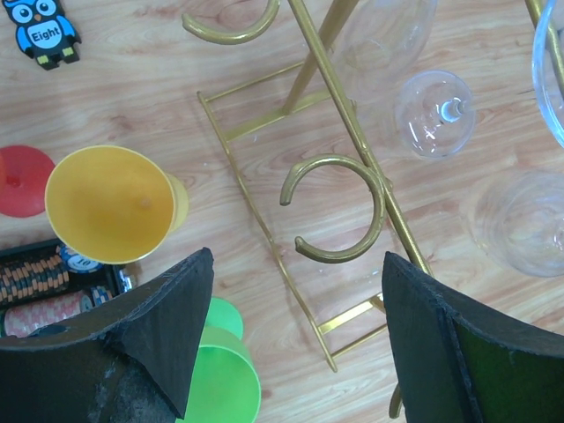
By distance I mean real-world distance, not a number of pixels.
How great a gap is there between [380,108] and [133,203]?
1.000 feet

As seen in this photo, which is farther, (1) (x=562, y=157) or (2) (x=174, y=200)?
(1) (x=562, y=157)

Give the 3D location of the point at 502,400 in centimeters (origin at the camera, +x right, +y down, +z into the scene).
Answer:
(3.7, 3.1, 6.1)

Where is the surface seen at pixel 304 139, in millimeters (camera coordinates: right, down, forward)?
(27, -85, 453)

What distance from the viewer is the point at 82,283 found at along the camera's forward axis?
0.40 m

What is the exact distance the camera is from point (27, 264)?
378 millimetres

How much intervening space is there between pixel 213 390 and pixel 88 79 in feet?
1.12

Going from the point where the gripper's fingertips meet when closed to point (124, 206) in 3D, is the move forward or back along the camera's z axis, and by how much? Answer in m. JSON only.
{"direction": "forward", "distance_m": 0.214}

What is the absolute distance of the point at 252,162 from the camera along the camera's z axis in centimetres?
44.5

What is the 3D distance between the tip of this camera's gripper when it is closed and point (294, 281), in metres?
0.31

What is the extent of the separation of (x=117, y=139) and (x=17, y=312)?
0.20 metres

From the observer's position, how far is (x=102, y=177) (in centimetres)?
31.8

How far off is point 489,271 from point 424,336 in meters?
0.47

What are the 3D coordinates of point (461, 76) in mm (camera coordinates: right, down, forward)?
(233, -176, 484)

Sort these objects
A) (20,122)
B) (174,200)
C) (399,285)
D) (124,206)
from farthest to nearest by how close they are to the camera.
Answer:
(20,122) → (124,206) → (174,200) → (399,285)

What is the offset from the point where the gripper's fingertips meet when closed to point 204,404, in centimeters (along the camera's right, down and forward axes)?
(-7.1, 14.4, 17.2)

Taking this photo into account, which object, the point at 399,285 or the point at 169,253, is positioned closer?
the point at 399,285

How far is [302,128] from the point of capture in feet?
1.49

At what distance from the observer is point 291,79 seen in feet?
1.48

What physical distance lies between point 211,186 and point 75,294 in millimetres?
176

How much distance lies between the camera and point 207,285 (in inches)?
5.61

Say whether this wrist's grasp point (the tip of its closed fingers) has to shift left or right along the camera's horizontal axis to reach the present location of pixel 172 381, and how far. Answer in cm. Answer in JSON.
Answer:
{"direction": "left", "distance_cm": 3.5}

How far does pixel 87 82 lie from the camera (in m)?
0.42

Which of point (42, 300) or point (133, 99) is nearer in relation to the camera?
point (42, 300)

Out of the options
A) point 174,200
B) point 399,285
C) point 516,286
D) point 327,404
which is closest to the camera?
point 399,285

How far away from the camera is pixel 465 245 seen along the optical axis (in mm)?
489

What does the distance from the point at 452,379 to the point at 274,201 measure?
376mm
